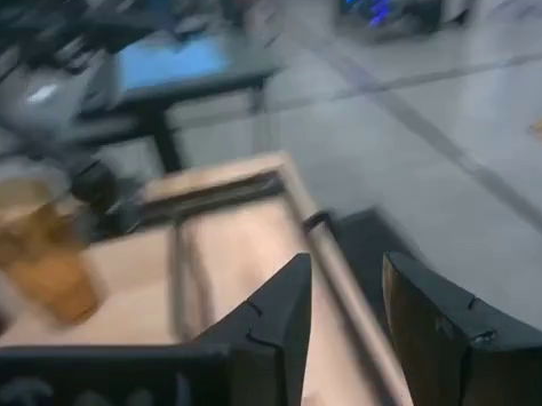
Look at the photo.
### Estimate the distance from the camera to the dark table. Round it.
about 37 inches

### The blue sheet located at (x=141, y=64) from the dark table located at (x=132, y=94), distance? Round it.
about 8 inches

